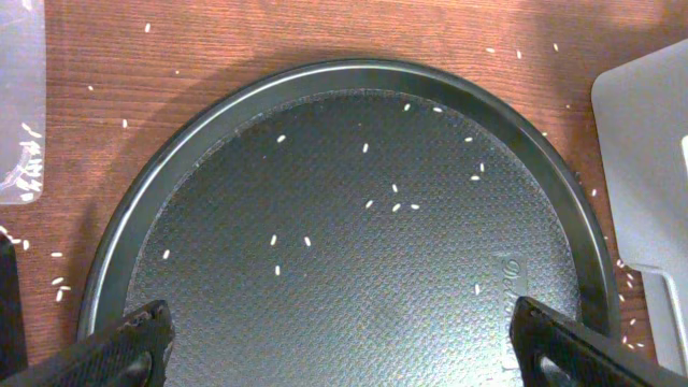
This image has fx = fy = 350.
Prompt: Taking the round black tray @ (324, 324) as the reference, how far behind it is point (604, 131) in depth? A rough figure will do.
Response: Approx. 68 mm

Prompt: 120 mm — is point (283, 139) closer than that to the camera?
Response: No

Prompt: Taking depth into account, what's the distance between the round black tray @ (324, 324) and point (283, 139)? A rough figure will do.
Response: Approx. 129 mm

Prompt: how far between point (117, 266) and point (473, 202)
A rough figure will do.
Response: Approx. 246 mm

